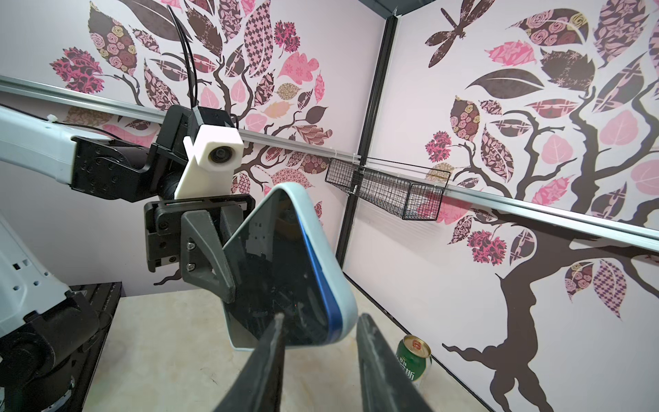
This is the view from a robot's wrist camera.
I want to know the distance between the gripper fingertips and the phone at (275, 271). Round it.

Approx. 0.04 m

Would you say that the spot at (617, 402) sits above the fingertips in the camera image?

No

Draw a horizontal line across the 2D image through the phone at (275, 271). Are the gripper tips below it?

Yes

